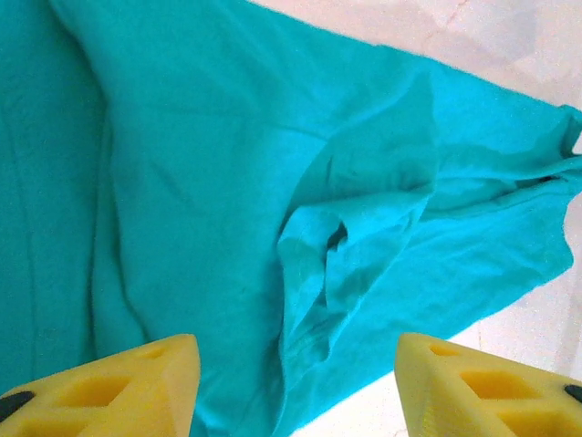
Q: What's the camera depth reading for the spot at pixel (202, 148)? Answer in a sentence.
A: From where the picture was taken, the spot at pixel (202, 148) is about 0.14 metres away.
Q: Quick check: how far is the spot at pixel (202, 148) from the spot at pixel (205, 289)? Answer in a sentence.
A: The 3D distance between the spot at pixel (202, 148) and the spot at pixel (205, 289) comes to 0.06 metres.
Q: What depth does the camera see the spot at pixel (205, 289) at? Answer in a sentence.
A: The camera's distance to the spot at pixel (205, 289) comes out to 0.14 metres.
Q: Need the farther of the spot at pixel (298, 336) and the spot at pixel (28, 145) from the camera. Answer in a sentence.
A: Of the spot at pixel (298, 336) and the spot at pixel (28, 145), the more remote from the camera is the spot at pixel (298, 336).
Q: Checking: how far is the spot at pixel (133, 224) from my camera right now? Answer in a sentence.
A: The spot at pixel (133, 224) lies at roughly 0.13 metres from the camera.
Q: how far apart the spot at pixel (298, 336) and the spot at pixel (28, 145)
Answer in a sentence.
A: A string stretched from the spot at pixel (298, 336) to the spot at pixel (28, 145) would measure 0.14 metres.
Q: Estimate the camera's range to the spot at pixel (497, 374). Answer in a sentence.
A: Along the camera's viewing axis, the spot at pixel (497, 374) is 0.07 metres out.
